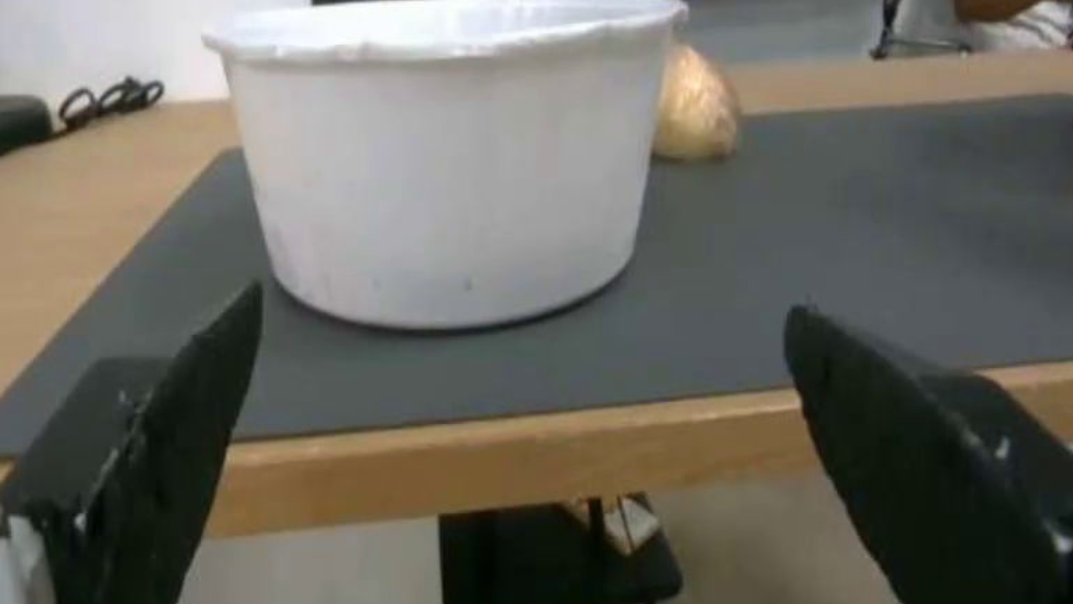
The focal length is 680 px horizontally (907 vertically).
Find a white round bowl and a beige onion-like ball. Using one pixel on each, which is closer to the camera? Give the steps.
White round bowl: pixel (447, 158), depth ~ 25.6 cm
Beige onion-like ball: pixel (692, 108), depth ~ 48.4 cm
Comparison: 25.6 < 48.4
Closer: white round bowl
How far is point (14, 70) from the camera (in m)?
0.80
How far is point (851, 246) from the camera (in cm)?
36.3
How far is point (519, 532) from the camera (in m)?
1.32
